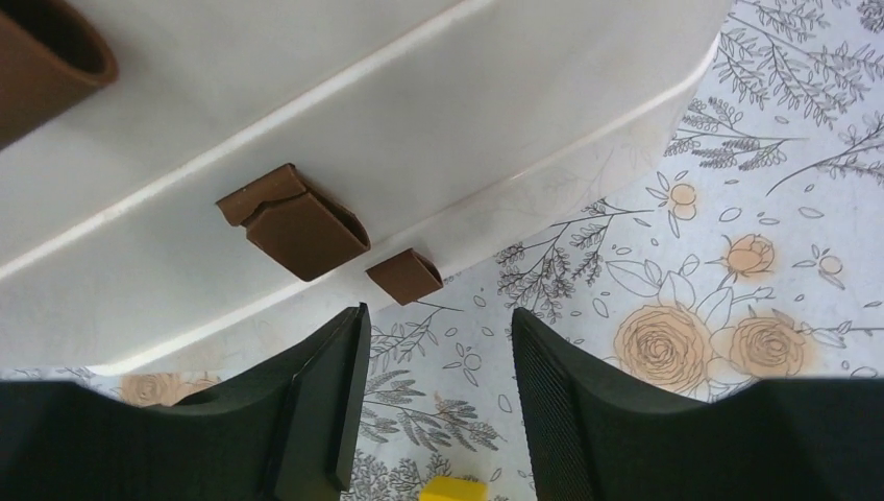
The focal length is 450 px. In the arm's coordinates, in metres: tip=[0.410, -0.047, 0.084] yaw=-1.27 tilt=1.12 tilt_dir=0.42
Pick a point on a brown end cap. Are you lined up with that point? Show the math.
Brown end cap: pixel (407, 277)
Going straight down, the gripper lands at: (474, 327)
Offset right in the image: about -0.018 m
Offset up in the image: about 0.016 m
Image right, in the arm's axes = (cos(yaw), sin(yaw)) = (cos(-1.27), sin(-1.27)) = (0.296, -0.955)
Image up, in the arm's axes = (-sin(yaw), cos(yaw)) = (0.955, 0.296)
Move = offset right * image right + offset up * image up = -0.018 * (0.296, -0.955) + 0.016 * (0.955, 0.296) = (0.010, 0.022) m
Goal = tip + move = (0.410, -0.047) + (0.010, 0.022) = (0.420, -0.025) m
Distance to move = sqrt(0.010^2 + 0.022^2) = 0.024 m
Lined up (within 0.02 m)? 0.024 >= 0.02, so no
